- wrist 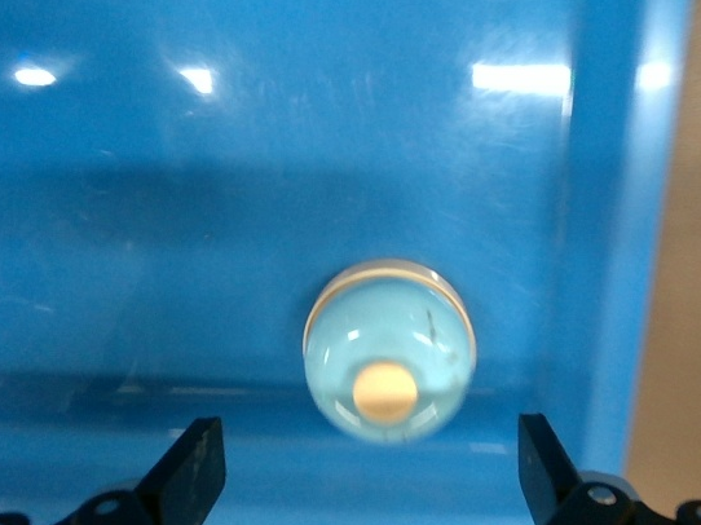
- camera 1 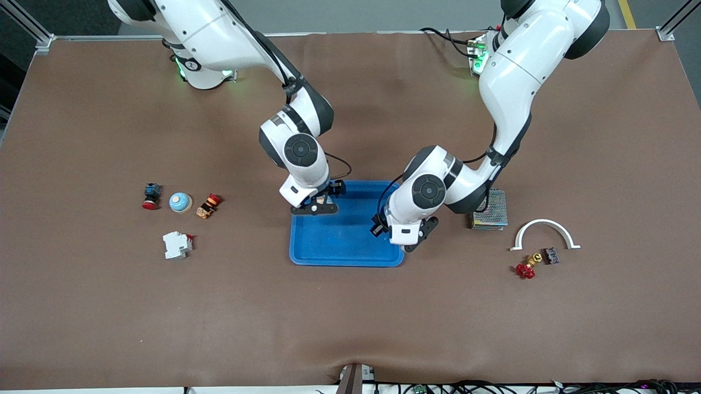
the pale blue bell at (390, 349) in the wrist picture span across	6 cm
